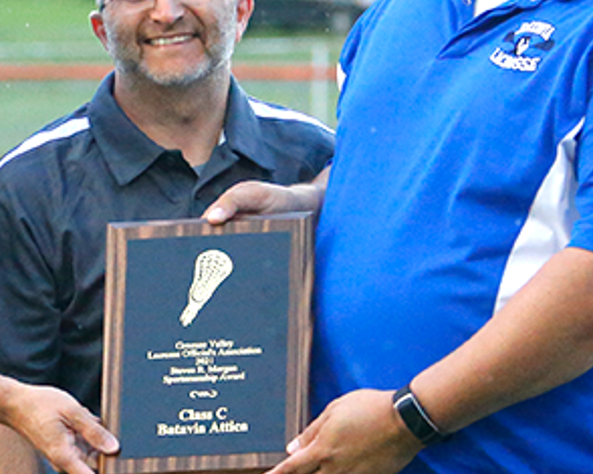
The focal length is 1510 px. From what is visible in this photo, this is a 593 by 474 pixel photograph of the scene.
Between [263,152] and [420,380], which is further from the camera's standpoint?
[263,152]

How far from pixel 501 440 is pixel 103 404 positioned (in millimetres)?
719

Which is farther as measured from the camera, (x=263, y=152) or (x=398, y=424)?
(x=263, y=152)

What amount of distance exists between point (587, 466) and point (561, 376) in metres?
0.20

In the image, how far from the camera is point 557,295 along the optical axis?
2.50 m

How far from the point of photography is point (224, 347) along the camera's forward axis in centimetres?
283

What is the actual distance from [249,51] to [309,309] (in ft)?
75.1

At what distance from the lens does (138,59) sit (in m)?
3.02

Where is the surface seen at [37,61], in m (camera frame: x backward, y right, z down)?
(-23.98, -4.17, -2.82)

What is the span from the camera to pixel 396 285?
108 inches

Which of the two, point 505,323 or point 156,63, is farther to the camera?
point 156,63

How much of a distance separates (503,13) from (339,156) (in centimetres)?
43

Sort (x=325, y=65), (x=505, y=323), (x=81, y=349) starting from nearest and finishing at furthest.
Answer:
(x=505, y=323)
(x=81, y=349)
(x=325, y=65)

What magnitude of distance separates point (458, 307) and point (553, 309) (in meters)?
0.22

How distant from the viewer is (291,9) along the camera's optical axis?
2813 centimetres

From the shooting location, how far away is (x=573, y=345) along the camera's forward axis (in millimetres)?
2522

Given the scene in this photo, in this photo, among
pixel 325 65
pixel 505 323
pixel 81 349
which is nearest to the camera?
pixel 505 323

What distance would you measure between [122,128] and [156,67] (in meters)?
0.14

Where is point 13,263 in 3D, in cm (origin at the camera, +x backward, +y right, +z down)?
(-293, -55, 5)

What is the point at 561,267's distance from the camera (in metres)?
2.50

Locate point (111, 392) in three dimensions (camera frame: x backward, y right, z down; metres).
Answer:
(-2.79, -0.34, 0.29)

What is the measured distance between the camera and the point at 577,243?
2493mm

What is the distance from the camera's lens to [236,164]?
3.11m
